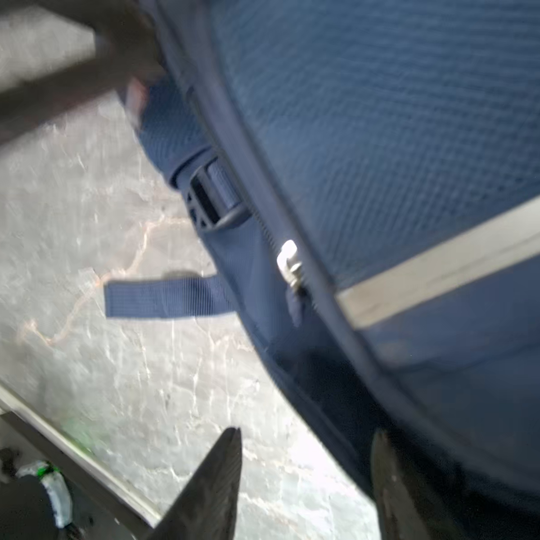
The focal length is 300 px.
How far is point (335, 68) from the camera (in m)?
0.069
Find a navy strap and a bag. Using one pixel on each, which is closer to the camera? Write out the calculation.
Navy strap: pixel (180, 297), depth ≈ 19.8 cm
Bag: pixel (468, 190), depth ≈ 6.4 cm
Comparison: 6.4 < 19.8
Closer to the camera: bag
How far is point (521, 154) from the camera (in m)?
0.060
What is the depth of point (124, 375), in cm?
21.9
